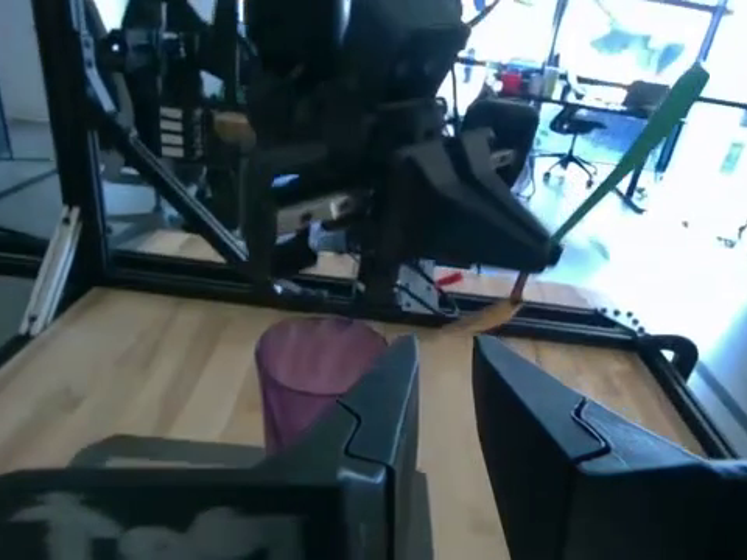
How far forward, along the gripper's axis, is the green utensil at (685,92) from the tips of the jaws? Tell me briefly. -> The approach-axis offset between the TCP and the green utensil at (685,92) is 8.2 centimetres.
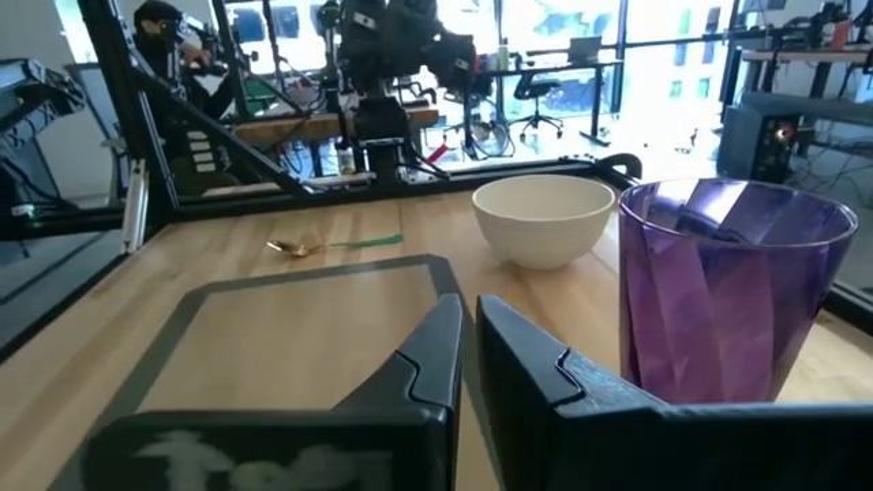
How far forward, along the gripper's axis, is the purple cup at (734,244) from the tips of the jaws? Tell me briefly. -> The approach-axis offset between the TCP and the purple cup at (734,244) is 5.7 centimetres.
